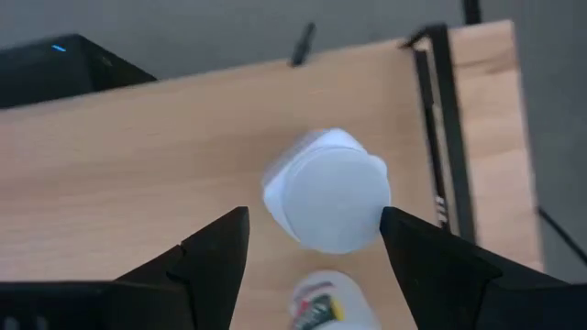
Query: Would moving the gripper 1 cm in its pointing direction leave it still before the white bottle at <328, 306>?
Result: Yes
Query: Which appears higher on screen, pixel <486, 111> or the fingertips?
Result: Pixel <486, 111>
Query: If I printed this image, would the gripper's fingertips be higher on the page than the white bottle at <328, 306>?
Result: Yes
